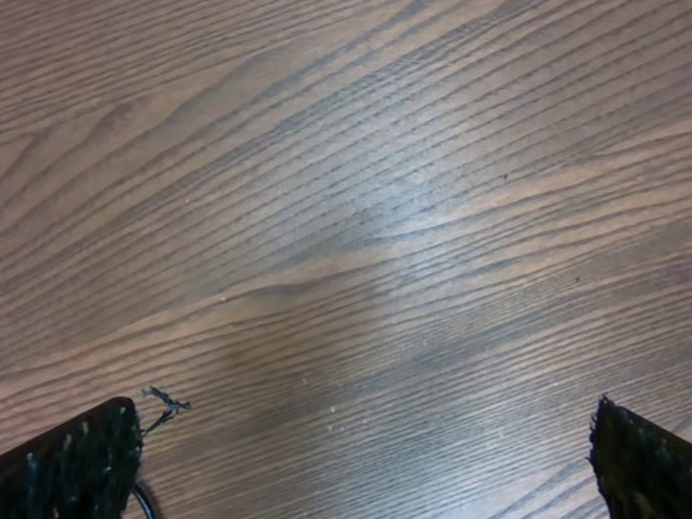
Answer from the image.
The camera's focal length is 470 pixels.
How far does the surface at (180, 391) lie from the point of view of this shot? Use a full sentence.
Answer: The surface at (180, 391) has a depth from the camera of 27.0 centimeters.
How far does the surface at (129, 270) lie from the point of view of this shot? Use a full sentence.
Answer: The surface at (129, 270) has a depth from the camera of 27.1 centimeters.
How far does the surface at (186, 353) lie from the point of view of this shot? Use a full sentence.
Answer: The surface at (186, 353) has a depth from the camera of 27.0 centimeters.
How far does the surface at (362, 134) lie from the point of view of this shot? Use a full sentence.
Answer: The surface at (362, 134) has a depth from the camera of 26.7 centimeters.
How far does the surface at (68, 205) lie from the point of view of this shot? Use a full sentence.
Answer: The surface at (68, 205) has a depth from the camera of 27.2 centimeters.
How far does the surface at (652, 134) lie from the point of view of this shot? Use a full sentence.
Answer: The surface at (652, 134) has a depth from the camera of 26.2 centimeters.
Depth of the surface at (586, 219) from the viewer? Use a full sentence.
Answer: The camera is separated from the surface at (586, 219) by 26.3 centimeters.
